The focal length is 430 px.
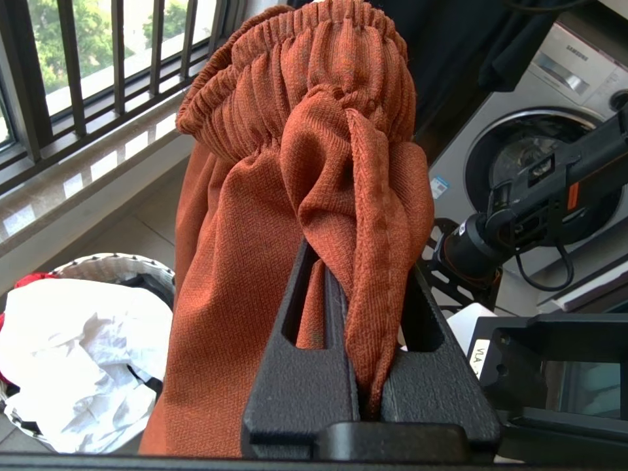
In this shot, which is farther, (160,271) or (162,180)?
(162,180)

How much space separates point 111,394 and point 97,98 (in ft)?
2.51

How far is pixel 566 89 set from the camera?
3.380ft

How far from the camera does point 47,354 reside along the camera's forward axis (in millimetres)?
673

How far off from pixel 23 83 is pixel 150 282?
480 millimetres

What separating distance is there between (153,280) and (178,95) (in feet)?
2.12

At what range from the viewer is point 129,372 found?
75.5cm

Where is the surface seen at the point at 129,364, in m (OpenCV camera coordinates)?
(-0.334, 0.234, 0.756)

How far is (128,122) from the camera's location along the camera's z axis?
1.14 m

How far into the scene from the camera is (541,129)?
110.0cm

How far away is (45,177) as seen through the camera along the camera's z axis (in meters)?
1.01

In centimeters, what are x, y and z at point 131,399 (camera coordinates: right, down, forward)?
(-32.9, 29.5, 75.0)

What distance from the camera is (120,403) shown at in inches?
29.05

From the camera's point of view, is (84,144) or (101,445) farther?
(84,144)

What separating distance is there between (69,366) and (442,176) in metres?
1.25

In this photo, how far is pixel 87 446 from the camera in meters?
0.69

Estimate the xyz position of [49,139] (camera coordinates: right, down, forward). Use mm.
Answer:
(-626, -228, 994)

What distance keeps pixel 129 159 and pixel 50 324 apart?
0.57m

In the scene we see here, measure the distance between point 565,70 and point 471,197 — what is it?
451 millimetres

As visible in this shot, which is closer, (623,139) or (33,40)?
(623,139)

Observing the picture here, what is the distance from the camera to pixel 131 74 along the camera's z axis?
1.17 meters

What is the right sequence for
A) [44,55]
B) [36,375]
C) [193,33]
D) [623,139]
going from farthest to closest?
[193,33], [44,55], [36,375], [623,139]

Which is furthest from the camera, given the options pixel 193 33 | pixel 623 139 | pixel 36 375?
pixel 193 33
